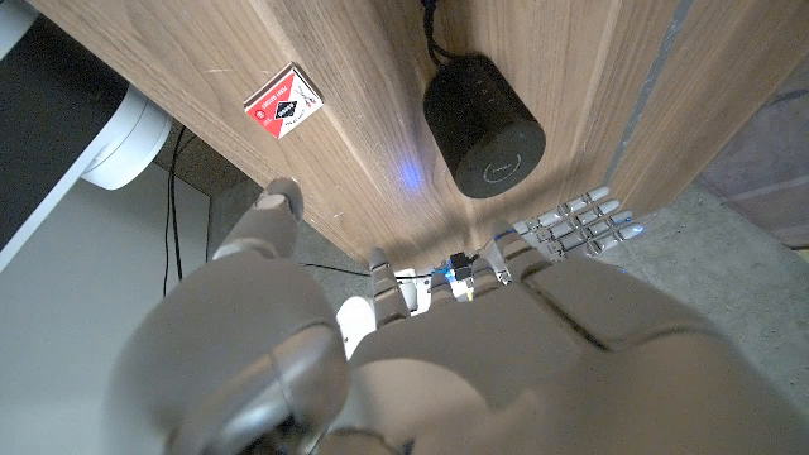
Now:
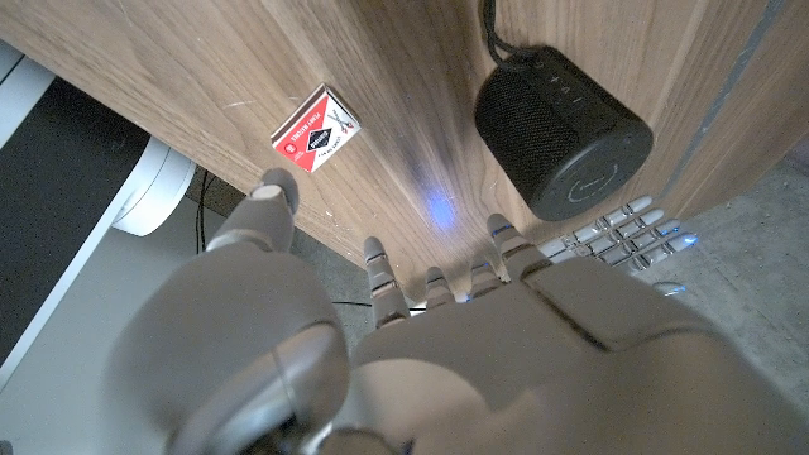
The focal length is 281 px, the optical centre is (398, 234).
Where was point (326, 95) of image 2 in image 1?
[293, 72]
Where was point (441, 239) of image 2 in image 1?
[399, 216]
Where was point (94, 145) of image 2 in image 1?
[69, 94]
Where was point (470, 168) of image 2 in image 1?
[422, 152]
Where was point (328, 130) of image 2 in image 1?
[293, 103]
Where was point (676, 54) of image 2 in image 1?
[592, 76]
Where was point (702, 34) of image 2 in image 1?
[611, 62]
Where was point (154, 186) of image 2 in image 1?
[130, 139]
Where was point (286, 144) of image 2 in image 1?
[256, 110]
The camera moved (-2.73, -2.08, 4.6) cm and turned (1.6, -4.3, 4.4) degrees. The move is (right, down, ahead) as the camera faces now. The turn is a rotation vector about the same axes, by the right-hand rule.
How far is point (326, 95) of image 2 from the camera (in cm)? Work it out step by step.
In image 1: (293, 72)
Lens distortion: small, but non-square pixels can throw off triangulation
Depth by eye ~ 18.1 cm
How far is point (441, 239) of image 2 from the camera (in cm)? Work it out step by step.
In image 1: (399, 216)
Lens distortion: small
With the camera's turn undone = (399, 216) rotated by (-1.6, 4.3, -4.4) degrees = (419, 223)
Parallax in x = 419 - 441 = -22 px
Pixels from centre = 419 - 398 = 21 px
Depth = (focal length * move right - pixels from centre * move ahead) / parallax = (281 * (-2.73) - 21 * 4.6) / (-22) = (-767.13 - 96.6) / (-22) = -863.73 / (-22) = 39.3 cm
